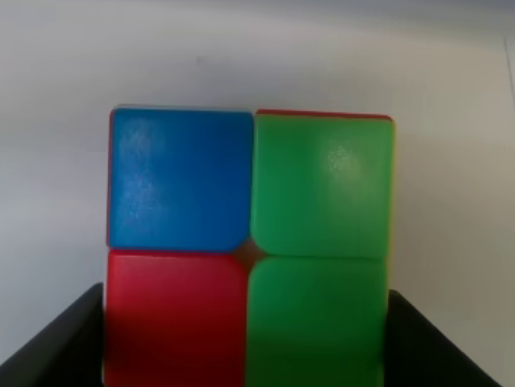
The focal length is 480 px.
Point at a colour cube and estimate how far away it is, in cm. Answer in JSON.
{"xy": [251, 194], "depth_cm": 7.8}
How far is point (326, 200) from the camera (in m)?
0.078
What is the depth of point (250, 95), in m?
0.173
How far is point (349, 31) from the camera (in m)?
0.190
